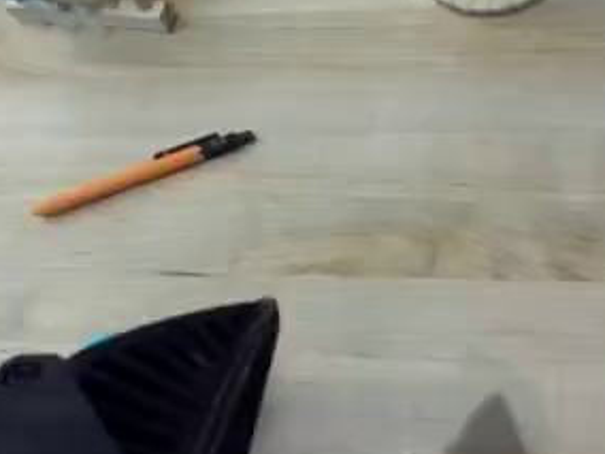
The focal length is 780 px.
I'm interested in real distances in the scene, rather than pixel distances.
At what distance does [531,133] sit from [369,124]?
9.8 centimetres

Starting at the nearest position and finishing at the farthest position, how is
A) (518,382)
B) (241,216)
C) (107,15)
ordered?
(518,382) < (241,216) < (107,15)

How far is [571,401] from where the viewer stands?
373 millimetres

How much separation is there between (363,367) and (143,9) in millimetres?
288

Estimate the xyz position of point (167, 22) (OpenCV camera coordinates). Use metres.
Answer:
(-0.087, -0.136, 0.548)

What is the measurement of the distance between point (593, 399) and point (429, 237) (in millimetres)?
126

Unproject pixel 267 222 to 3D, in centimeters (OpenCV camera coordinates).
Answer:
(-1.9, -0.2, 47.2)

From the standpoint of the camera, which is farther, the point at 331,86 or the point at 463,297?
the point at 331,86

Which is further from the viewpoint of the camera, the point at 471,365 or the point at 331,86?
the point at 331,86

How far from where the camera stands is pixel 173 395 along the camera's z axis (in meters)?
0.151

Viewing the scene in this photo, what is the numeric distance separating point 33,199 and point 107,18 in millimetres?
133

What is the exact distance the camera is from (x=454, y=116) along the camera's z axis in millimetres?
458

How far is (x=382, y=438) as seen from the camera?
0.400 meters

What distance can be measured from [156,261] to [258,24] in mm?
171

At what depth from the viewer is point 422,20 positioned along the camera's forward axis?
1.611 ft

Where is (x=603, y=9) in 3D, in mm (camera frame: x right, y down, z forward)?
(181, -132, 451)

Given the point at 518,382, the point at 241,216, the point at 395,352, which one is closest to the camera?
the point at 518,382

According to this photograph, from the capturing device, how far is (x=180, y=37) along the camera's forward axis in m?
0.551

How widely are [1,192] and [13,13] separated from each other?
138 millimetres

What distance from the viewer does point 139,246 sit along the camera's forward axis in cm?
49.5

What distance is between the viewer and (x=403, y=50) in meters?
0.487

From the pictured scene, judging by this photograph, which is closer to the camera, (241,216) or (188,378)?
(188,378)

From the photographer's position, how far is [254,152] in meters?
0.494
